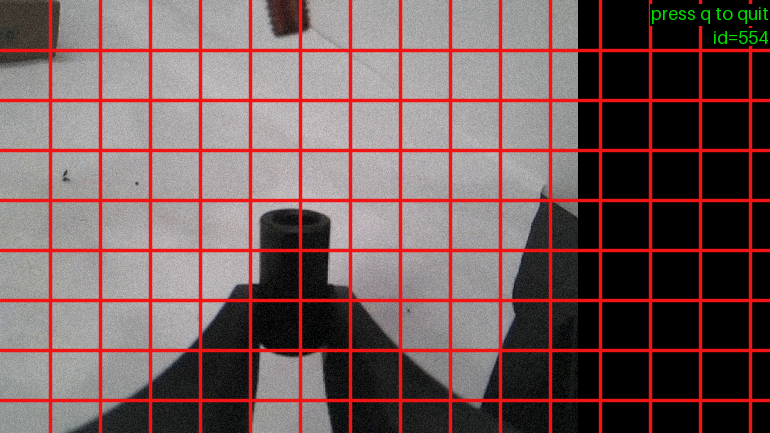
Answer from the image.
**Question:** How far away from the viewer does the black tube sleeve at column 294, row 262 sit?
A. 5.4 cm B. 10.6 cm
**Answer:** B.

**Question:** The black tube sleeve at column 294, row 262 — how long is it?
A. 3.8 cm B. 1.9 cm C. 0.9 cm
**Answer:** A.

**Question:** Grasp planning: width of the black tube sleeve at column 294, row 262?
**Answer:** 1.7 cm.

